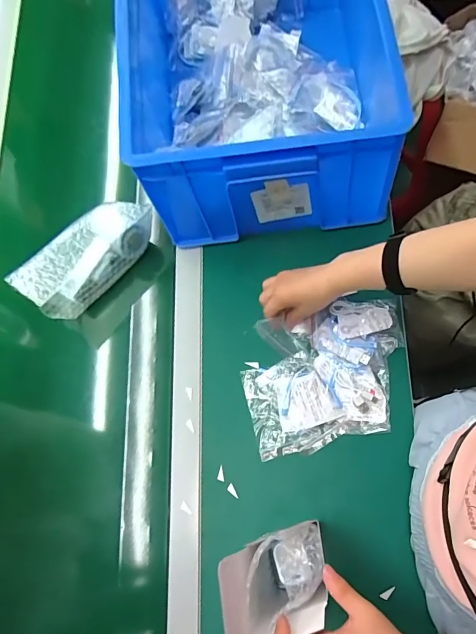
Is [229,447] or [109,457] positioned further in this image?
[109,457]

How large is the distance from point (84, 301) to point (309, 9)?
0.637 m

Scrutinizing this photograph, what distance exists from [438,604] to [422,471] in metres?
0.153

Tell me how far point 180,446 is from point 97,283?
0.275 m

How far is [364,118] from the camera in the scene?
28.08 inches

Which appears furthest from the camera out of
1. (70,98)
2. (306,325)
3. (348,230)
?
(70,98)

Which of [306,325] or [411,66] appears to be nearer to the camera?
[306,325]

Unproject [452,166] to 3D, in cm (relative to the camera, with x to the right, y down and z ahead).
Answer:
(58.8, -38.1, 113.4)

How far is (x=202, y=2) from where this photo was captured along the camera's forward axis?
83.6 cm

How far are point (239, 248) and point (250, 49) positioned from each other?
326 millimetres

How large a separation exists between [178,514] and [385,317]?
398 mm

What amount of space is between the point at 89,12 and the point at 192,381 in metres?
0.987

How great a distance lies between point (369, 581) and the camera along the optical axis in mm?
415

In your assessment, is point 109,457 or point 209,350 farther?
point 109,457

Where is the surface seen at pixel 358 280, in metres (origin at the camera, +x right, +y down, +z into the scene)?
(0.149, -0.036, 0.493)

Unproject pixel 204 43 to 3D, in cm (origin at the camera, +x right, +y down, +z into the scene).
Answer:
(-3.8, -42.7, 83.9)

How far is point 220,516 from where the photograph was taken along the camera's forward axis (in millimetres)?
493

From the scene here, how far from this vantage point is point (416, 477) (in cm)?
39.7

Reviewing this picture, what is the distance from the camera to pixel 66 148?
4.856 feet

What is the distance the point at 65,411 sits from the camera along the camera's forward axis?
110.9cm

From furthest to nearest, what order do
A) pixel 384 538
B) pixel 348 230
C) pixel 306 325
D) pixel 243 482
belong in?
pixel 348 230 → pixel 306 325 → pixel 243 482 → pixel 384 538

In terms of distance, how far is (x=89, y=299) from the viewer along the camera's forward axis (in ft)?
2.201

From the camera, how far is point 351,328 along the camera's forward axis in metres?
0.564
